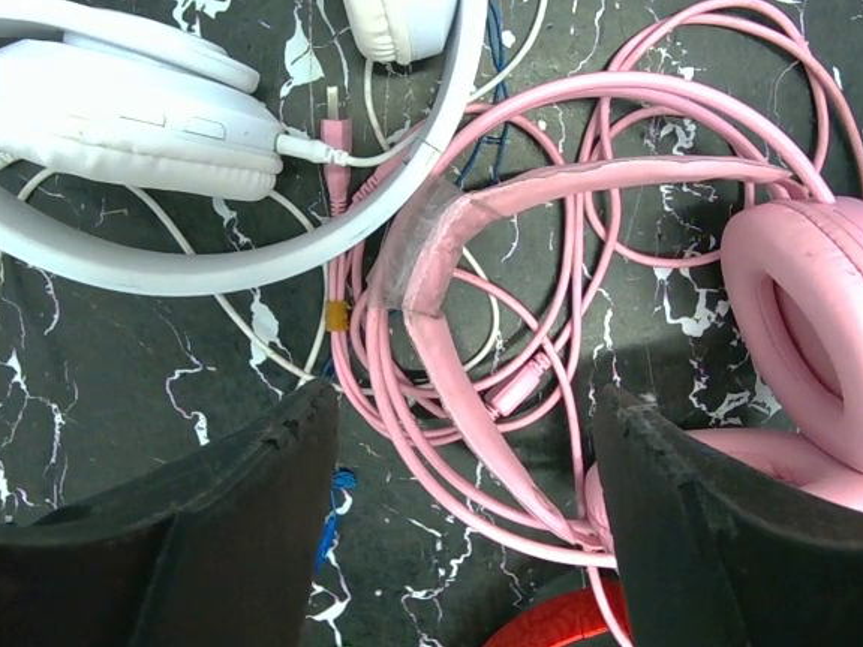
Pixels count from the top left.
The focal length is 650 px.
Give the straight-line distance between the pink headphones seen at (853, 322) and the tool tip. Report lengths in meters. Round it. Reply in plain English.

I estimate 0.13 meters.

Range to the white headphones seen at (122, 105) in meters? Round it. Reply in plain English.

Estimated at 0.18 meters.

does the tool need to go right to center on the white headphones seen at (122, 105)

No

